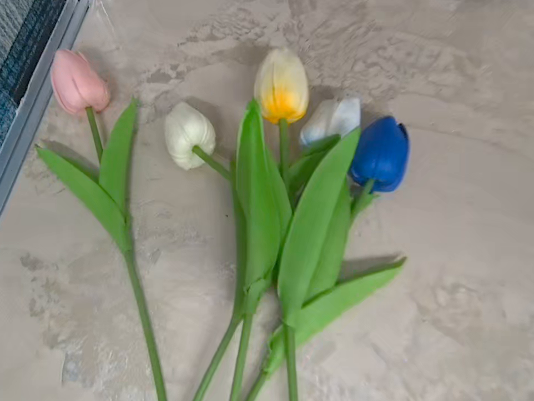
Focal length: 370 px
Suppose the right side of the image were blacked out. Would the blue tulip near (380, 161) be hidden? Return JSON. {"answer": "yes"}
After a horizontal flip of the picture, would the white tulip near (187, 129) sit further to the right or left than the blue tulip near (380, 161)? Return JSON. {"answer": "right"}
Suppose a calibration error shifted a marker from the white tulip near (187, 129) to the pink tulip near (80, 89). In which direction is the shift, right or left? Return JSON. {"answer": "left"}
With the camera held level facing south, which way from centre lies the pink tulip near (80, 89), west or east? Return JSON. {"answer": "east"}
